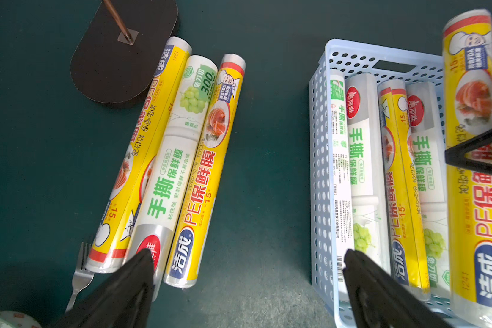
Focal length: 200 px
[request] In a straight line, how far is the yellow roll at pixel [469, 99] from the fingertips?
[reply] 0.277 meters.
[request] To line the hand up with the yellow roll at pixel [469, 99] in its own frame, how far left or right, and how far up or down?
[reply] 0.231 meters to the right / 0.037 meters up.
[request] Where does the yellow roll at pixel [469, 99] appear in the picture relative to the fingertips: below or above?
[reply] Above.
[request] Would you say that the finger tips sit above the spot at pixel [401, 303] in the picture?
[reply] Yes.
